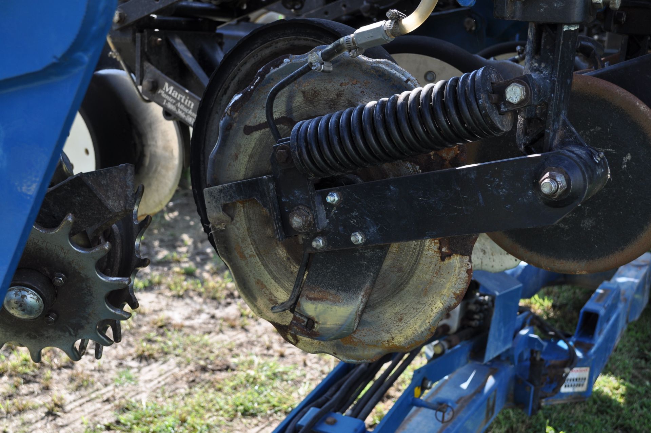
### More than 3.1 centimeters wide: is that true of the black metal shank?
yes

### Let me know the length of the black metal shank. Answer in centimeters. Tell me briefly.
Physically, the black metal shank is about 46.4 centimeters in length.

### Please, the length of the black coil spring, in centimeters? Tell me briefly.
At full length, the black coil spring measures close to 25.8 centimeters.

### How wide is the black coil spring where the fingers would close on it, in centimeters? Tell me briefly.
The span of the black coil spring from edge to edge is 7.2 centimeters.

